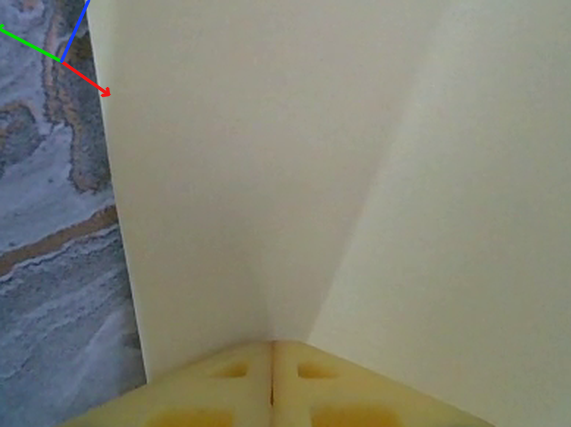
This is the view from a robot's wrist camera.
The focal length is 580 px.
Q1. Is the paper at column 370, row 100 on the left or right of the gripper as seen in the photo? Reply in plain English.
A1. Right for the paper at column 370, row 100.

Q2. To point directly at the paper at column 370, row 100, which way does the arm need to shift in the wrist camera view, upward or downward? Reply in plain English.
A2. Needs to go up.

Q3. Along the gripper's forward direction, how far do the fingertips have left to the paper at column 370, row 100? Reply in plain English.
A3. Around 2.3 centimeters to go.

